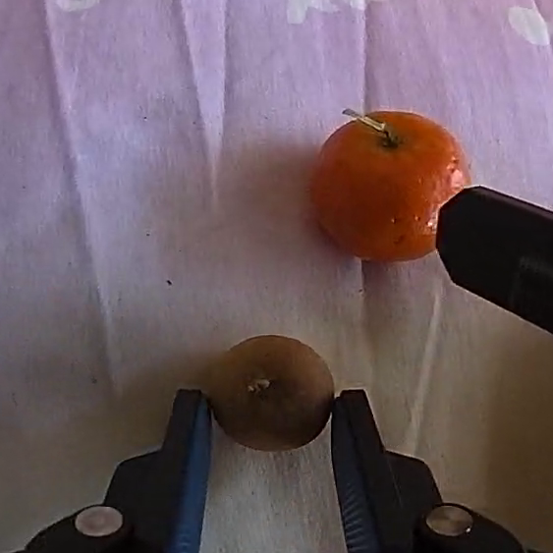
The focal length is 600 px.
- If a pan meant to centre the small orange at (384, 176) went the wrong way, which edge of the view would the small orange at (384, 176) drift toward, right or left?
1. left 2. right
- 2
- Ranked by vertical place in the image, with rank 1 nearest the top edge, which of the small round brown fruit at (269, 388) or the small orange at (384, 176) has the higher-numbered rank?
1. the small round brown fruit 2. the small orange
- 1
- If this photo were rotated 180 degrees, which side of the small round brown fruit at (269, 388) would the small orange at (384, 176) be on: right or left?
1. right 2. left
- 2
